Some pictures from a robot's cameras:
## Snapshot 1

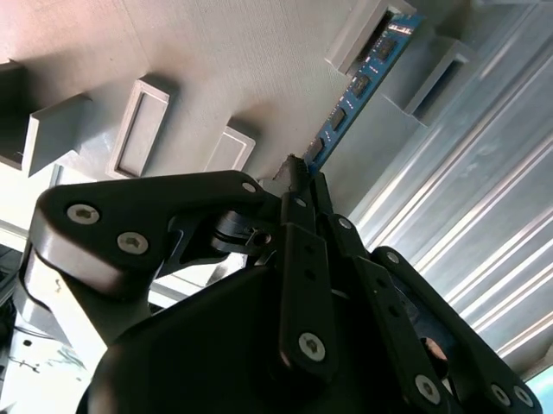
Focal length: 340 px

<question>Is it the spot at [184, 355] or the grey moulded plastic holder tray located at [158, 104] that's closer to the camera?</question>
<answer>Going with the spot at [184, 355].</answer>
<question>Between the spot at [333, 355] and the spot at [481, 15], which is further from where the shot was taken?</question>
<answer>I think the spot at [481, 15].</answer>
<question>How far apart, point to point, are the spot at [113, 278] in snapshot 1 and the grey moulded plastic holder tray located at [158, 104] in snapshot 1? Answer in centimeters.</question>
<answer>roughly 11.9 cm</answer>
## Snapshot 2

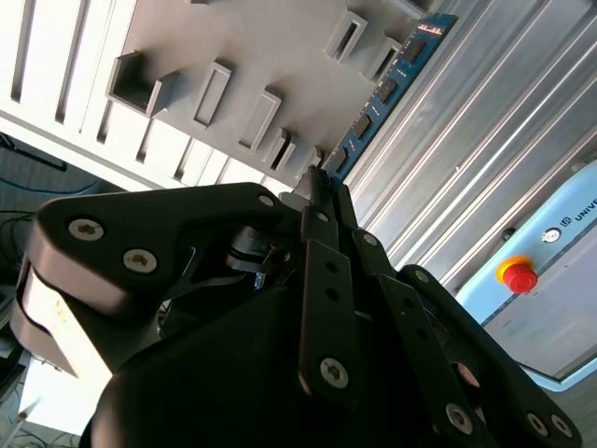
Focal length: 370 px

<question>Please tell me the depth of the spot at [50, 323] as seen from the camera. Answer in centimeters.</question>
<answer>Somewhere near 7.8 cm.</answer>
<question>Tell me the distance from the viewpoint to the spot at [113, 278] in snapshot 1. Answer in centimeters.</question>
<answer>That's 7.1 cm.</answer>
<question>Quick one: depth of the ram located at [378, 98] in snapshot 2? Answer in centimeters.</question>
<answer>Its depth is about 15.2 cm.</answer>
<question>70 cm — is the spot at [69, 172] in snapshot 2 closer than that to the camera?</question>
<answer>nope</answer>
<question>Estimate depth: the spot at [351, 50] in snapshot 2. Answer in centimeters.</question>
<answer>Close to 28.3 cm.</answer>
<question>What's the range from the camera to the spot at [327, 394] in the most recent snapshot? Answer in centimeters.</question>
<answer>The camera is 6.3 cm from the spot at [327, 394] in the most recent snapshot.</answer>
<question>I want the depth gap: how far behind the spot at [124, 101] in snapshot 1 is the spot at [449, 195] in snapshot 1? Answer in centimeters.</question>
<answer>The spot at [449, 195] in snapshot 1 is farther by 3.0 cm.</answer>
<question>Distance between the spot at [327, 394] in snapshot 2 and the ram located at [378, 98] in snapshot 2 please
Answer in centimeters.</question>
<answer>It comes to 12.3 cm.</answer>
